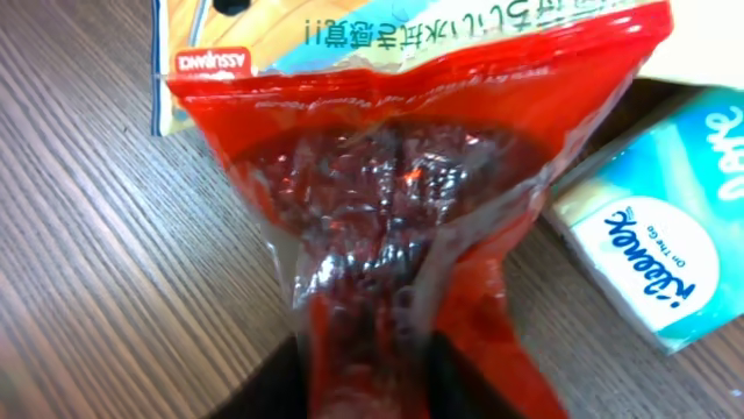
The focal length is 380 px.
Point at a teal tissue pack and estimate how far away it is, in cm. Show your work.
Location: (646, 214)
Edges: (634, 135), (738, 316)
Size in pixels = √((738 − 634)² + (316 − 135)²) = 209 px
True size ≈ 5.3 cm
Distance from the camera = focal length × true size ÷ size in pixels = 380 × 5.3 ÷ 209 = 9.6 cm
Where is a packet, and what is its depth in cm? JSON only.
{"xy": [393, 153], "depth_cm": 6.9}
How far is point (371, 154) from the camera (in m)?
0.07
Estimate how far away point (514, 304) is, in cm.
13.2
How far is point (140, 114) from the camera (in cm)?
15.9
